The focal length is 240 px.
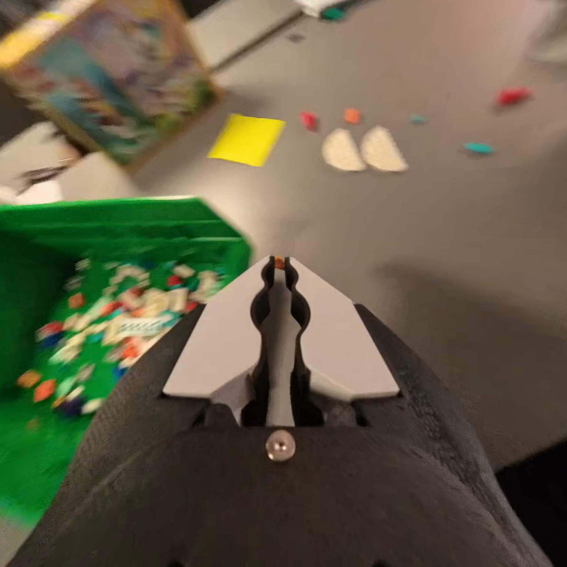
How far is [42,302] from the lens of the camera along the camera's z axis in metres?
0.30

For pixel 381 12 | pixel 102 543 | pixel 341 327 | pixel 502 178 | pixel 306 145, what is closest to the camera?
pixel 102 543

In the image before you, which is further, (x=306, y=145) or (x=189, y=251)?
(x=306, y=145)

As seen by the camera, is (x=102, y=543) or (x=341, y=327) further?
(x=341, y=327)

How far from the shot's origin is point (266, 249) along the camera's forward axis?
0.877 feet

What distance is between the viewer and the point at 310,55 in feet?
1.14

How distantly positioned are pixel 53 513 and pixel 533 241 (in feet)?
1.04

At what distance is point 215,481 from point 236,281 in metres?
0.08

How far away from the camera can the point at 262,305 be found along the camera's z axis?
101mm

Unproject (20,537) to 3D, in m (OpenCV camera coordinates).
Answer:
(-0.257, 0.248, 0.232)

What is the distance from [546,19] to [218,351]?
1.623ft

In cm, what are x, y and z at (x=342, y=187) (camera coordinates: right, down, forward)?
(6.7, -10.8, 26.8)

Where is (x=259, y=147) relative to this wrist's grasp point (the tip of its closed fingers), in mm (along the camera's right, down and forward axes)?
(-32, -166, 163)

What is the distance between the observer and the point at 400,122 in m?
0.28

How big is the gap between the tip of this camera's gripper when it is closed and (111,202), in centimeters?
15.7

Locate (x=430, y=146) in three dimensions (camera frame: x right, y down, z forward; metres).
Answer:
(0.159, -0.148, 0.257)

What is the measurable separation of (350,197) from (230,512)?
0.889 feet

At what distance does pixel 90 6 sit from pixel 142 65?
5.6 cm

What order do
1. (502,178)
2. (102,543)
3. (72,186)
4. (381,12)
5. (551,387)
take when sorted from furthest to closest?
(72,186)
(381,12)
(502,178)
(551,387)
(102,543)

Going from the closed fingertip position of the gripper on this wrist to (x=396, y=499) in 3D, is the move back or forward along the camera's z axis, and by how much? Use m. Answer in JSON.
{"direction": "back", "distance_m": 0.109}

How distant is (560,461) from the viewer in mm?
167

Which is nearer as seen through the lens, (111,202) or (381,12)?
(111,202)

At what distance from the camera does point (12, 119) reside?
2.02m

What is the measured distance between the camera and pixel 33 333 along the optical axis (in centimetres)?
29.5

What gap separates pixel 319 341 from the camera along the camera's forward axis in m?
0.08

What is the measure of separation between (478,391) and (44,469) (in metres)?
0.32

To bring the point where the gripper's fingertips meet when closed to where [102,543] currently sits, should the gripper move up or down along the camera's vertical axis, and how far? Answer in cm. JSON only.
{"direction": "down", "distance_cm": 5.7}
